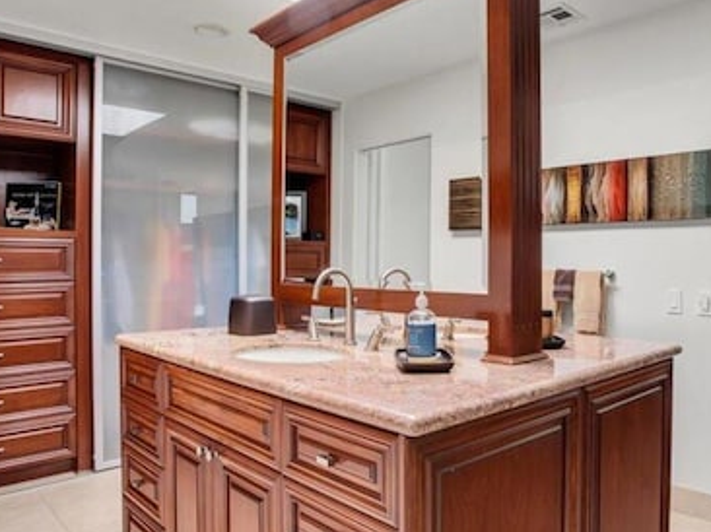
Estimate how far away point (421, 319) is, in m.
1.653
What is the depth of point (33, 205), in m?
3.393
